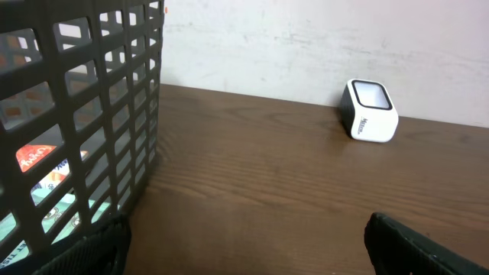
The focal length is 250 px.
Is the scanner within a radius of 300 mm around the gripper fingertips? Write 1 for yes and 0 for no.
0
